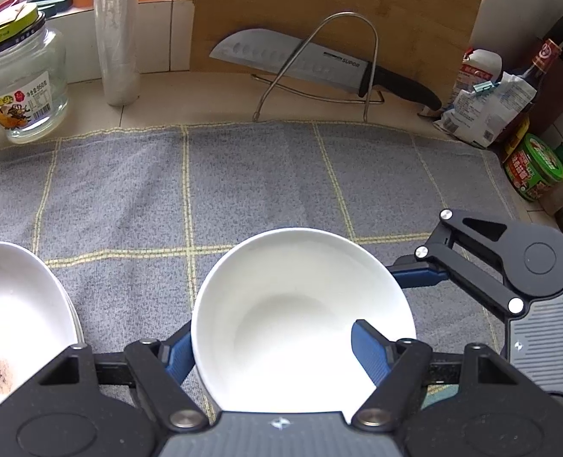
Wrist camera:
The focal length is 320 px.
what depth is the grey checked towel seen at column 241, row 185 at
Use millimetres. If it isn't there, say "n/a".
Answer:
Approx. 300 mm
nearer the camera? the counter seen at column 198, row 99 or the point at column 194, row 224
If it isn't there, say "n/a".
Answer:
The point at column 194, row 224
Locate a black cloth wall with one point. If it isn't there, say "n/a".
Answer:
n/a
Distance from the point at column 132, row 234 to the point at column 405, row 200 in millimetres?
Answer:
Approx. 287 mm
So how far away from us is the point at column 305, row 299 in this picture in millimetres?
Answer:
Approx. 169 mm
